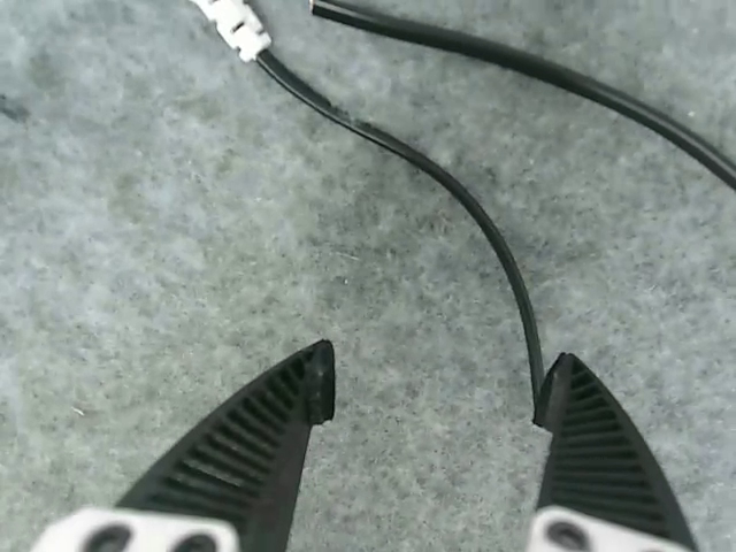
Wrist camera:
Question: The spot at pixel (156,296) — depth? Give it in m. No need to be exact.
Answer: 0.14 m.

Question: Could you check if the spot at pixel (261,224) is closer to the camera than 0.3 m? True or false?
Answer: True.

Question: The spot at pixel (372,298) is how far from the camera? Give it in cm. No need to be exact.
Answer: 14 cm.

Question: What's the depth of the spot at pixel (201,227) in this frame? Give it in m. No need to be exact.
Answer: 0.14 m.

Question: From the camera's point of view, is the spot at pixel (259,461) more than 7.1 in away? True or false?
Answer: False.

